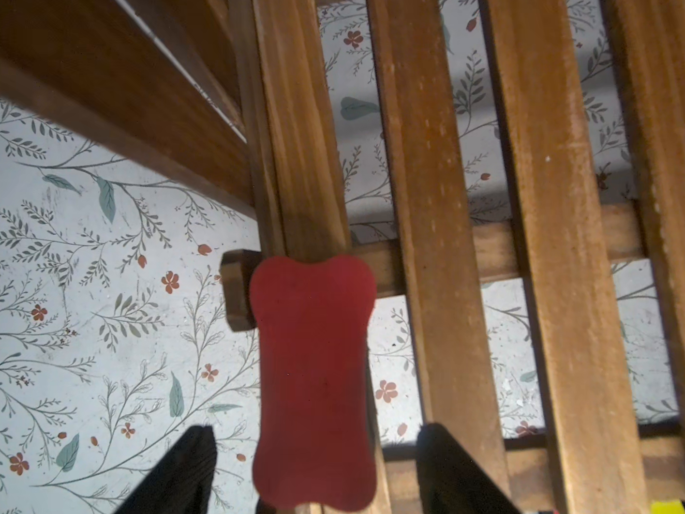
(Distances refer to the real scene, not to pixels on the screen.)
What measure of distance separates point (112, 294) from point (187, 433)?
23.9 cm

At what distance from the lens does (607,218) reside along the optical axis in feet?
0.389

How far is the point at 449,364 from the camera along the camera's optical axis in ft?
0.363

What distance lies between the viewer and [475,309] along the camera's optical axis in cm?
11.1

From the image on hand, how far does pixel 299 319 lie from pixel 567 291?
0.085m

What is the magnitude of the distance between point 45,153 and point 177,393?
0.774ft

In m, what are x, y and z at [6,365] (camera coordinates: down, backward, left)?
(0.091, -0.262, 0.302)

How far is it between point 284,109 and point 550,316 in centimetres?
11.0

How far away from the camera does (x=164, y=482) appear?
0.220 feet

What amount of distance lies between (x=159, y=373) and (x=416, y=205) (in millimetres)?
257

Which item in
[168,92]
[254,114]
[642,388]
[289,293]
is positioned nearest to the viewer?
[168,92]

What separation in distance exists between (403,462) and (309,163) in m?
0.104

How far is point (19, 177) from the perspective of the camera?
26.9 centimetres

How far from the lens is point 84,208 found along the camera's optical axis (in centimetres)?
26.7

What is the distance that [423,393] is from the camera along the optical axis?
111 mm

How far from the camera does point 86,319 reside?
0.263m

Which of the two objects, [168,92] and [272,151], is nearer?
[168,92]

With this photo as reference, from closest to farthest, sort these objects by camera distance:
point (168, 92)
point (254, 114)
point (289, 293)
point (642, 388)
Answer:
1. point (168, 92)
2. point (289, 293)
3. point (254, 114)
4. point (642, 388)

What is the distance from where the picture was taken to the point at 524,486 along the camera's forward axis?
0.377 feet

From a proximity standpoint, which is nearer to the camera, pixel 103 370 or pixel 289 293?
pixel 289 293

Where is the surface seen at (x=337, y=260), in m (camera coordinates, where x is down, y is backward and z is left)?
(0.001, -0.095, 0.002)

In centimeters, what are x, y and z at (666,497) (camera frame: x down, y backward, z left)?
(7.2, -11.5, -10.2)

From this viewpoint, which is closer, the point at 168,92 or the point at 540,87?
the point at 168,92
